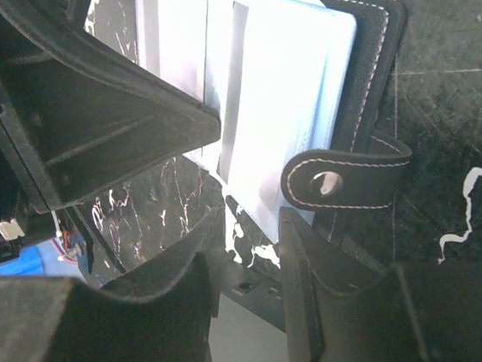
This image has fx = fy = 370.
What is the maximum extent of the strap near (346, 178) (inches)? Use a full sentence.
Taking its longest dimension, the strap near (346, 178) measures about 1.5 inches.
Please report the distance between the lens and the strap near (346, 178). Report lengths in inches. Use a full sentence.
Seen from the camera, the strap near (346, 178) lies at a depth of 4.6 inches.
